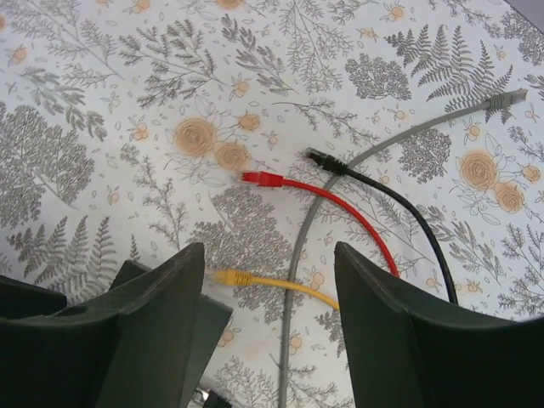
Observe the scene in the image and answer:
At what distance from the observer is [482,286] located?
31.9 cm

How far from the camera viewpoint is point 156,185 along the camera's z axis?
1.027 feet

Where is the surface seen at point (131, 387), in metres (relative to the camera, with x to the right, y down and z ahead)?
(-0.032, 0.041, 0.075)

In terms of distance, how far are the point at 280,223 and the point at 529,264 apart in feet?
0.819

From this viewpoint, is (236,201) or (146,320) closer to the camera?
(146,320)

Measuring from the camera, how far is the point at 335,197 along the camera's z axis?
0.313 meters

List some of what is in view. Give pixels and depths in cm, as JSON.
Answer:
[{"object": "yellow plug", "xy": [231, 277], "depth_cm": 28.8}]

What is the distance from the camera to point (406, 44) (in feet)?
1.177

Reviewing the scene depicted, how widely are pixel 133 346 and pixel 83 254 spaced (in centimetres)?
26.2

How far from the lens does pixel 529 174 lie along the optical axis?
0.342 metres

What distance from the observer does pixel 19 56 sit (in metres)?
0.326

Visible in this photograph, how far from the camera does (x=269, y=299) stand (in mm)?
303

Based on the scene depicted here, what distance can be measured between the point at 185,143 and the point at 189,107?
0.122 ft

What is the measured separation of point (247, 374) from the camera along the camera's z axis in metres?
0.291

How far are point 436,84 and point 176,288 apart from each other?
357 mm

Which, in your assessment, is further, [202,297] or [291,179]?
[291,179]

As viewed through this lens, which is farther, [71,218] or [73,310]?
[71,218]

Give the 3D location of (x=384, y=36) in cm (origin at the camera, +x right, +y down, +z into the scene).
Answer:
(12.2, -18.5, 35.8)
